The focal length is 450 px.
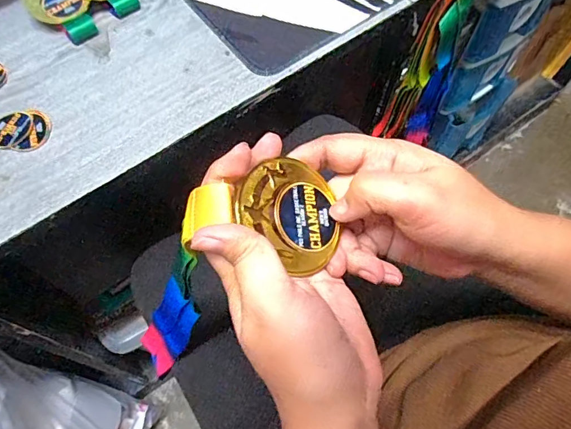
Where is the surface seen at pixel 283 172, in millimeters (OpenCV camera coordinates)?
(-1, -23, 247)

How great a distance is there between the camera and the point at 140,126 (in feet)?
1.276

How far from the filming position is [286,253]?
0.772ft

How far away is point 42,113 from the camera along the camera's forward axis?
393mm

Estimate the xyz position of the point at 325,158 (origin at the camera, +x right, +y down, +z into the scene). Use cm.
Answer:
(2.2, -3.1, 25.7)

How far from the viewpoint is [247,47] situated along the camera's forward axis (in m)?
0.426

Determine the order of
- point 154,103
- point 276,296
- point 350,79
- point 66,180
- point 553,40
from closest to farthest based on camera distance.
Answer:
point 276,296 → point 66,180 → point 154,103 → point 350,79 → point 553,40

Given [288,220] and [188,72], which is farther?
[188,72]

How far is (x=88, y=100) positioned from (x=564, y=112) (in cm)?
124.3

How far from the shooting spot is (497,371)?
0.298 metres

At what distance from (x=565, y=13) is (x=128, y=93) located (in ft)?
3.389

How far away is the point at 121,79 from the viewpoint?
1.357 feet

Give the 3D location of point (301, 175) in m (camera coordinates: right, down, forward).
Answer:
(0.009, -0.022, 0.252)

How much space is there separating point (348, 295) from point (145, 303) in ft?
1.070

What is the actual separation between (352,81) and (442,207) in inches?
18.27

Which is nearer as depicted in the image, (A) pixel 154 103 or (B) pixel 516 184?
(A) pixel 154 103

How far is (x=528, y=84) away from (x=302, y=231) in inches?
43.89

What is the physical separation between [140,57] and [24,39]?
0.122 m

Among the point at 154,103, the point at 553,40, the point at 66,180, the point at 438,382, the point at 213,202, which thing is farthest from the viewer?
the point at 553,40

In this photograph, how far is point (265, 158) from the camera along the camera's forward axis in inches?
9.45

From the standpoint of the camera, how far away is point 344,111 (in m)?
0.670

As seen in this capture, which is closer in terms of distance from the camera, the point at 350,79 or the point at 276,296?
the point at 276,296

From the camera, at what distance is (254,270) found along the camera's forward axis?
20.0 centimetres
